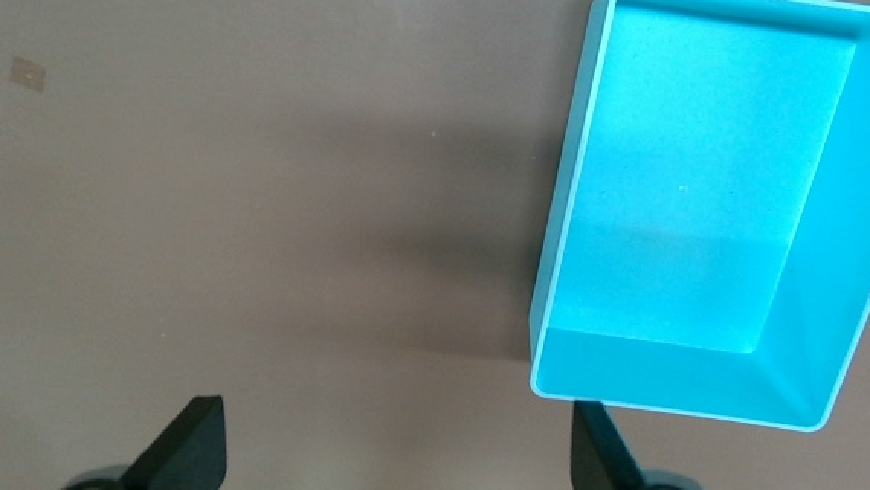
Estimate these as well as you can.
Find the depth of the turquoise bin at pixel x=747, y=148.

Roughly 50.4 cm.

What direction, left or right, puts the gripper in line with the turquoise bin?

Hmm, right.

Along the tool's up/down axis, how far is the turquoise bin from the gripper's pointing line?

A correction of 6.4 cm up.

